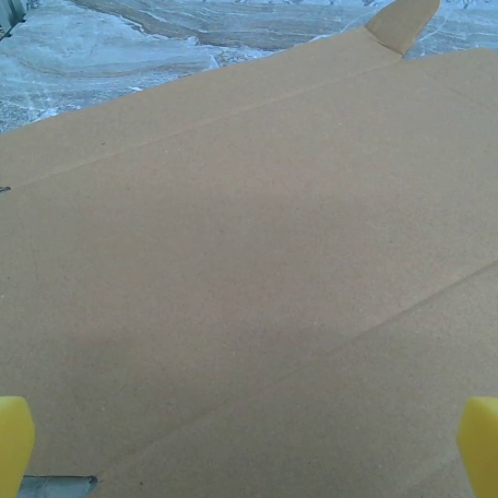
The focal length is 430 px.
Along the tool axis, the brown die-cut corrugated-cardboard paper box located at (247, 279) sits beyond the tool tip by 98 mm.
The TCP must translate sideways to align with the brown die-cut corrugated-cardboard paper box located at (247, 279), by 2 mm to the right.
